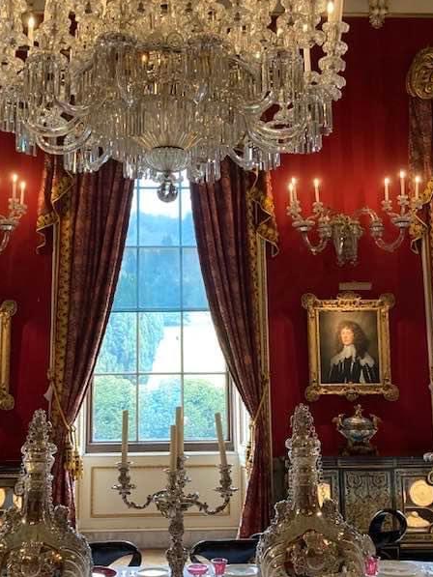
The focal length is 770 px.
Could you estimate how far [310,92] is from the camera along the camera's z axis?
11.9 ft

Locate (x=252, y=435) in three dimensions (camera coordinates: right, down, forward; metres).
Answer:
(0.30, 1.22, 6.54)

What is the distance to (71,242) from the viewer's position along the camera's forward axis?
6556 millimetres

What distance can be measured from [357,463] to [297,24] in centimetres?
393

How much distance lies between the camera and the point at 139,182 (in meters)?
7.32

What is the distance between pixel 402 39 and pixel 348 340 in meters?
2.84

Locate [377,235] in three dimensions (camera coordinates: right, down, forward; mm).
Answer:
(1398, -467, 6790)

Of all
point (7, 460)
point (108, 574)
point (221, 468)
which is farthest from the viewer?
point (7, 460)

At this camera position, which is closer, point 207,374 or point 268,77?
point 268,77

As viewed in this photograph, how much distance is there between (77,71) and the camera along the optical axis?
3.48 metres

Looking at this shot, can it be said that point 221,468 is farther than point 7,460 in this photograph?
No

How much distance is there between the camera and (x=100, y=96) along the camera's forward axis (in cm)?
355

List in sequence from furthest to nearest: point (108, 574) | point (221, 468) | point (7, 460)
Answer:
point (7, 460), point (108, 574), point (221, 468)

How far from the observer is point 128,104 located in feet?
11.5

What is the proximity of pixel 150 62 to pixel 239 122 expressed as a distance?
565 millimetres

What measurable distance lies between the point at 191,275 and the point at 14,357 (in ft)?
5.93

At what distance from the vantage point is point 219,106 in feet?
11.8

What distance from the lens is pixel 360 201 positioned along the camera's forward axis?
693 centimetres

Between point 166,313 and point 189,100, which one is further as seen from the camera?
point 166,313

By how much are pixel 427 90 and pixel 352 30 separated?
2.93 ft

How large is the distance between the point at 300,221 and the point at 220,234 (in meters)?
0.71

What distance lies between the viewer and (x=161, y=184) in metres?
4.09

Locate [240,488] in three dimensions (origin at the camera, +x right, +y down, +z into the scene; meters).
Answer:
(0.20, 1.75, 6.92)
